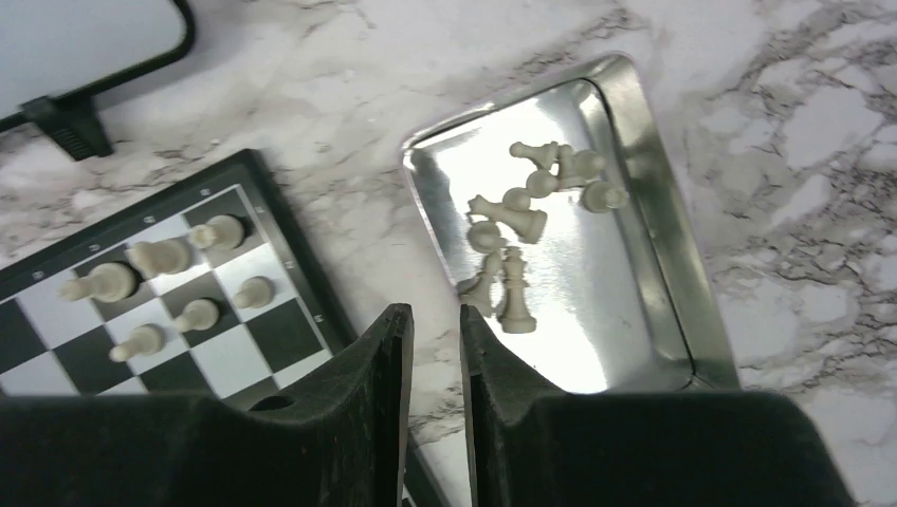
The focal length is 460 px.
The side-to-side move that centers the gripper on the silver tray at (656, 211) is 11.9 cm to the right.
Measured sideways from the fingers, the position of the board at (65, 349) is 19.5 cm to the left.
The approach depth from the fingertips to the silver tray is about 10.0 cm.
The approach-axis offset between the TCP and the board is 3.3 cm.
